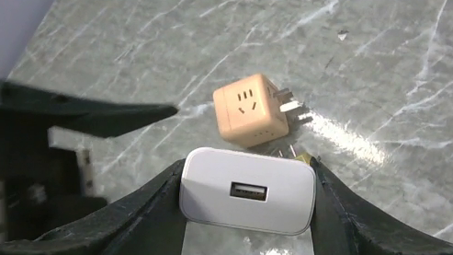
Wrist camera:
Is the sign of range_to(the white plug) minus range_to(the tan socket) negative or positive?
negative
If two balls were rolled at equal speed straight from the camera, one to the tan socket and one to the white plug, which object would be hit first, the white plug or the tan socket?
the white plug
